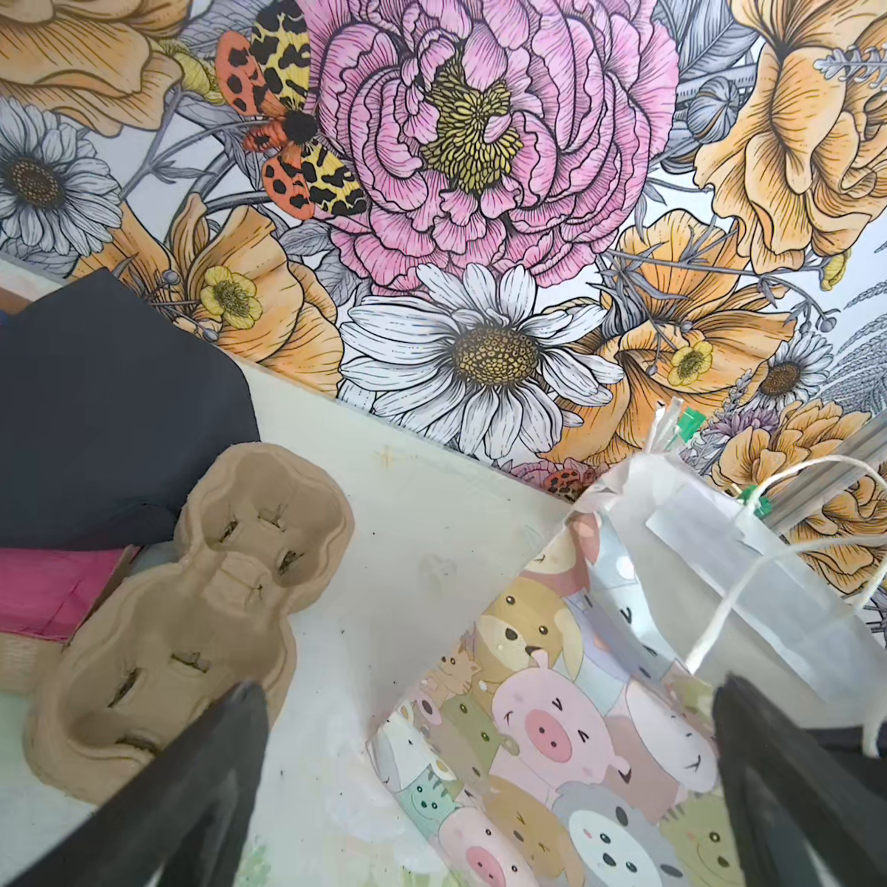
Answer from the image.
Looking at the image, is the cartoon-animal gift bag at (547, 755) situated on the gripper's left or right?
Looks like right.
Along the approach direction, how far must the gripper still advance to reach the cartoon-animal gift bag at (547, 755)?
About 3.7 in along the axis.
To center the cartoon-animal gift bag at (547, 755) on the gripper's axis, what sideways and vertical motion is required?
It's 1.2 in right and 6.5 in down.
